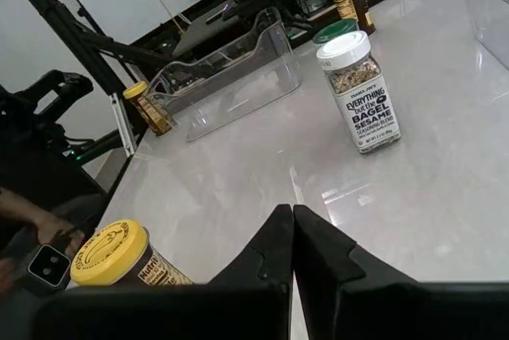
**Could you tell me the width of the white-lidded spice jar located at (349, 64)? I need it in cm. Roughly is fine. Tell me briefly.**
Approximately 4cm.

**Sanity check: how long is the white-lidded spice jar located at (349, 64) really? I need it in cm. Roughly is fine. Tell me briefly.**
11cm end to end.

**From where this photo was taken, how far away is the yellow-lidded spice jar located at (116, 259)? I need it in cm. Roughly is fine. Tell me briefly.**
19cm, roughly.

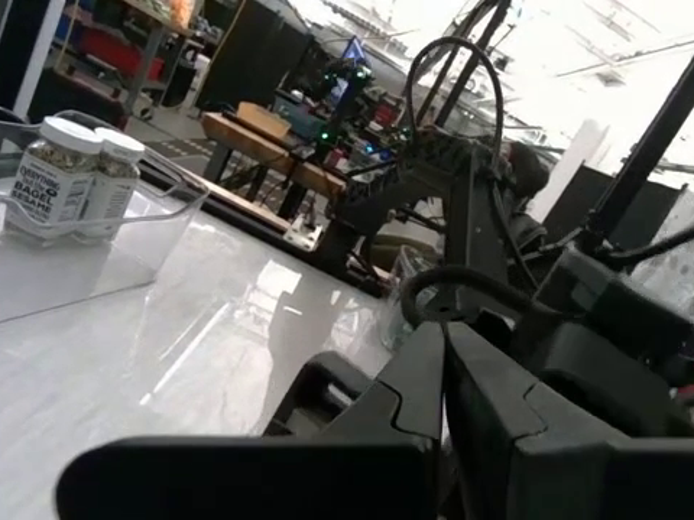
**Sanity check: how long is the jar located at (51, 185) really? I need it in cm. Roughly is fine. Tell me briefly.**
11cm end to end.

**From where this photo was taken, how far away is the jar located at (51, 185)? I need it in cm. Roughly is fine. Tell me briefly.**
41cm, roughly.

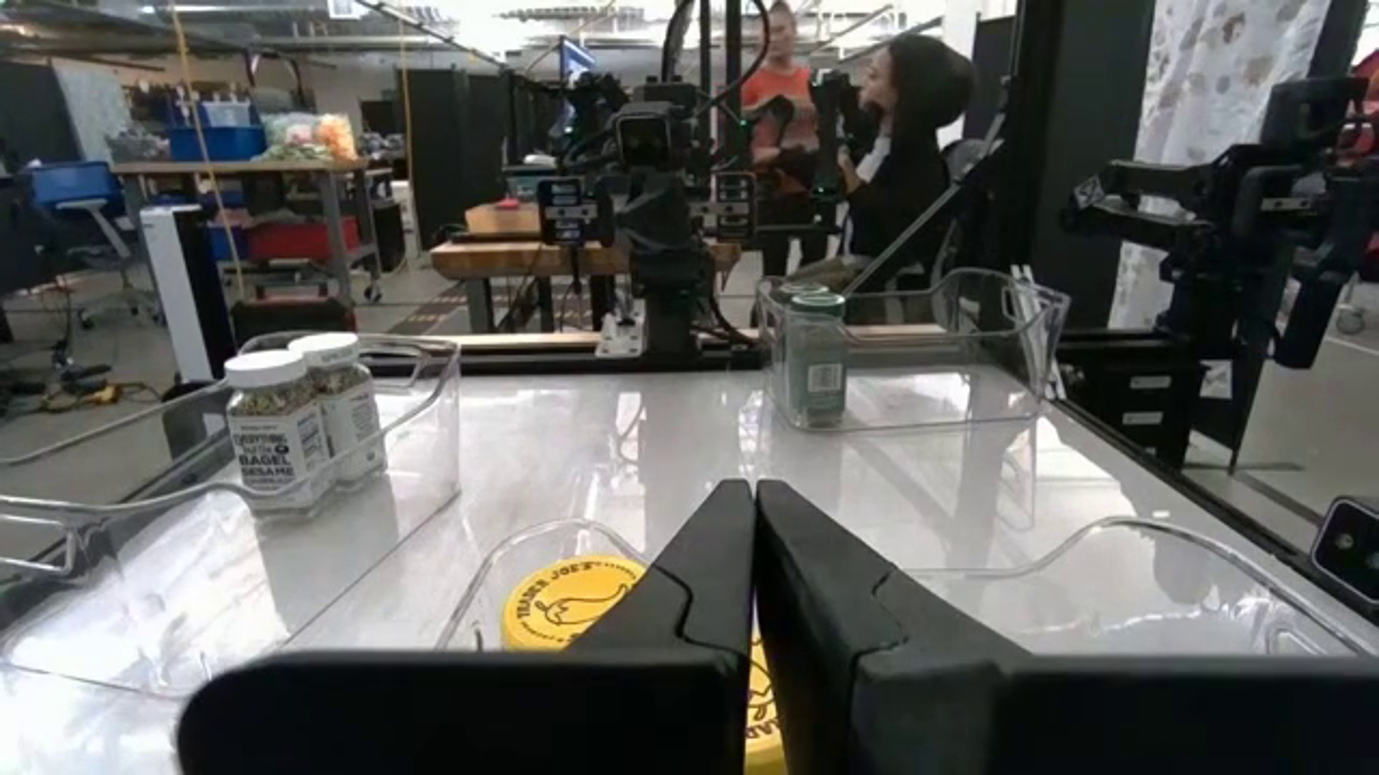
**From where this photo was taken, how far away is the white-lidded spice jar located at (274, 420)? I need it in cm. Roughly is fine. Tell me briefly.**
45cm, roughly.

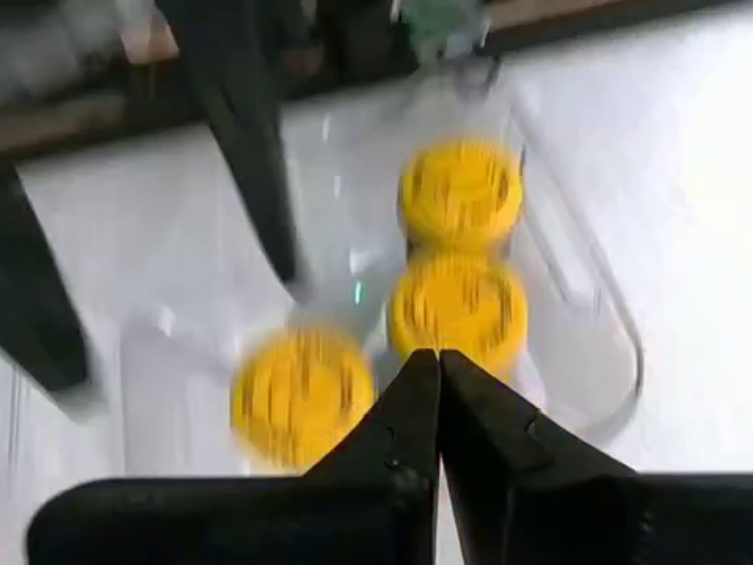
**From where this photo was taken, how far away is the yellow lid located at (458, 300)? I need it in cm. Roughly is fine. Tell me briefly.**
18cm, roughly.

